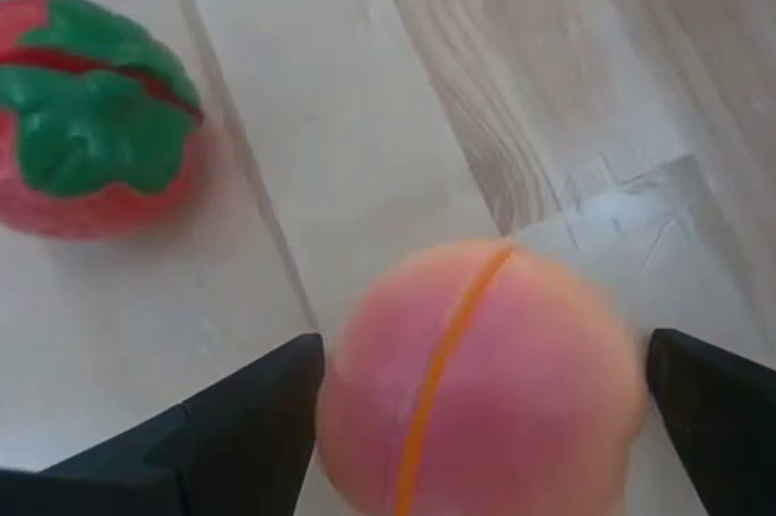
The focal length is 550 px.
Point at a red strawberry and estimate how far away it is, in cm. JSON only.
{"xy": [64, 112], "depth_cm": 9.0}
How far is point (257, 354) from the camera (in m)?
0.120
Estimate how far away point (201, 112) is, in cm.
11.5
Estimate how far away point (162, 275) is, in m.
0.125
